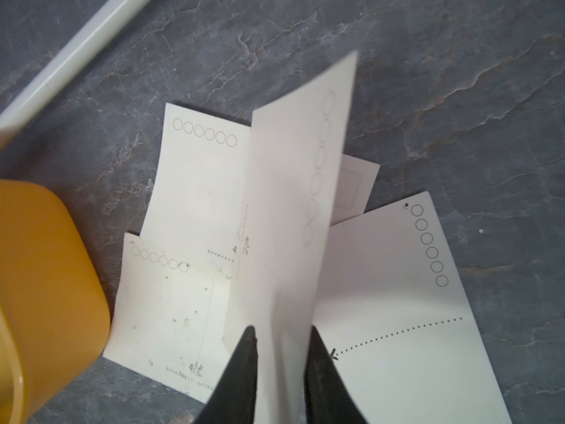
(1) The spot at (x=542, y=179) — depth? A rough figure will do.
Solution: 5in
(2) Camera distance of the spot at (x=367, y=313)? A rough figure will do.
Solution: 6in
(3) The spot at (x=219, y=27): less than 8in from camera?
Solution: yes
